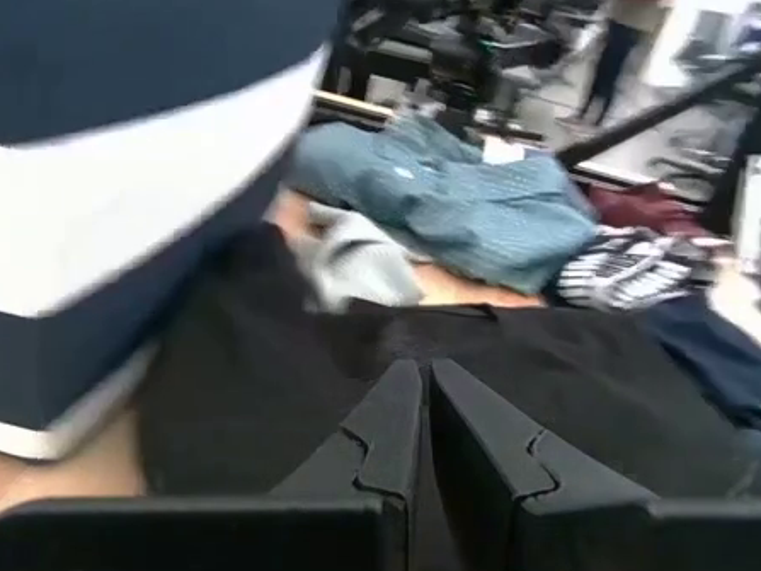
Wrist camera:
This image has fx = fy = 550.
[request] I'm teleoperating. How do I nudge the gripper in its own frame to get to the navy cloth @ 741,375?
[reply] 26.1 cm to the right, 14.5 cm down, 25.6 cm forward.
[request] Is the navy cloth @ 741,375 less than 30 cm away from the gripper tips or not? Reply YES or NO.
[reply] NO.
